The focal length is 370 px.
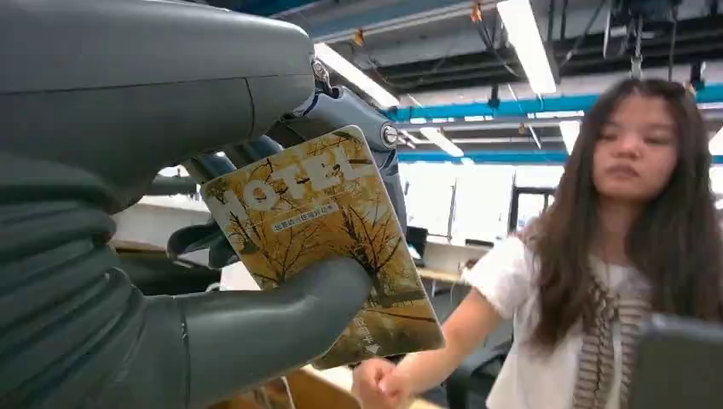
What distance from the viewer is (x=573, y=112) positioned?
127.24 inches
